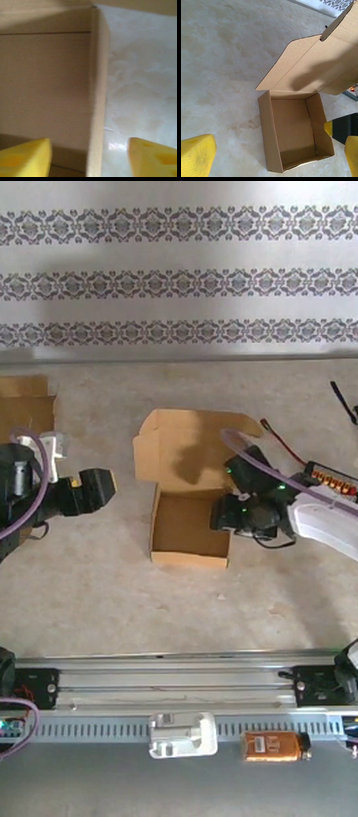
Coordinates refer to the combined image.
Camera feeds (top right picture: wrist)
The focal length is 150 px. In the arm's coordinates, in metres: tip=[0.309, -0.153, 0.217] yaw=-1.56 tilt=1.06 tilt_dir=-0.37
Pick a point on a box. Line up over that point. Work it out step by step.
Box: pixel (292, 129)
Going straight down, the gripper lands at: (213, 156)
Gap right in the image ~ 0.167 m
Gap up in the image ~ 0.068 m
Image right, in the arm's axes = (cos(yaw), sin(yaw)) = (cos(-1.56), sin(-1.56)) = (0.011, -1.000)
Image up, in the arm's axes = (-sin(yaw), cos(yaw)) = (1.000, 0.011)
Move = gap right * image right + gap up * image up = 0.167 * (0.011, -1.000) + 0.068 * (1.000, 0.011) = (0.070, -0.166) m
Target = tip + move = (0.309, -0.153) + (0.070, -0.166) = (0.379, -0.319) m
Length of the move = sqrt(0.070**2 + (-0.166)**2) = 0.180 m
Already lined up (within 0.02 m)? 0.180 >= 0.02, so no
